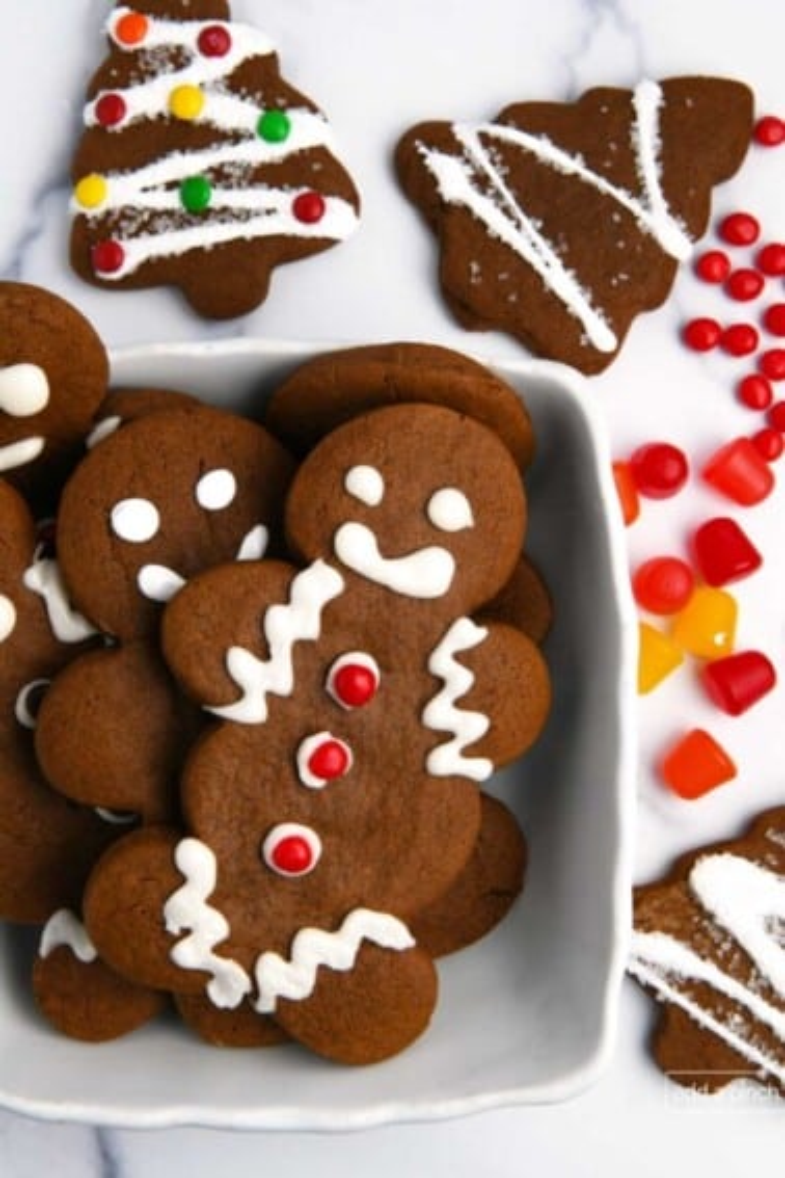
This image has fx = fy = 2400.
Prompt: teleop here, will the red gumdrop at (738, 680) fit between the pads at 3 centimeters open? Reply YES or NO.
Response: YES.

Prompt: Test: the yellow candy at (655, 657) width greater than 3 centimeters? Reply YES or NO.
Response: NO.

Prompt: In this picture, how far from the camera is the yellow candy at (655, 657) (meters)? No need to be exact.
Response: Approximately 0.56 meters.

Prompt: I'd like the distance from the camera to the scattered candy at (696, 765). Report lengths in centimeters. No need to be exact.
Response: Close to 56 centimeters.

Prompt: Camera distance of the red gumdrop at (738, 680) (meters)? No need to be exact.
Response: The camera is 0.56 meters from the red gumdrop at (738, 680).

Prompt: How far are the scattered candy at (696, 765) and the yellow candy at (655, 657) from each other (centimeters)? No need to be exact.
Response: Straight line: 3 centimeters.

